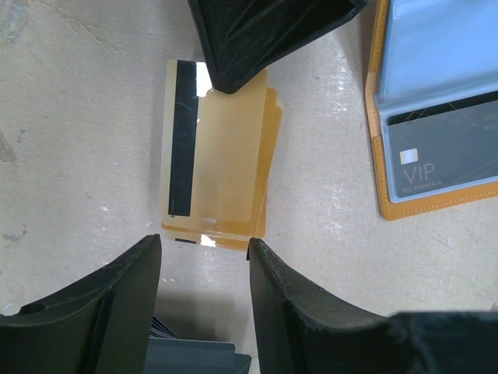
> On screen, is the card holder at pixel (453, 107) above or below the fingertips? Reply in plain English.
The card holder at pixel (453, 107) appears above the fingertips in the shot.
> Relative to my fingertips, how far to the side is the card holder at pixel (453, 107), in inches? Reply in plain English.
To line the gripper up with the card holder at pixel (453, 107), it needs to move 6 in to the right.
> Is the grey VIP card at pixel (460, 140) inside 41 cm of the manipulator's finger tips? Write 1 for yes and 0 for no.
1
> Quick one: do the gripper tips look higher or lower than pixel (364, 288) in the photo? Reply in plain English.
In the photo, the gripper tips appear higher than pixel (364, 288).
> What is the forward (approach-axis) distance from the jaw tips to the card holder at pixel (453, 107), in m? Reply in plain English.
Along the gripper's pointing direction, the card holder at pixel (453, 107) lies ahead of the fingertips by 0.09 m.
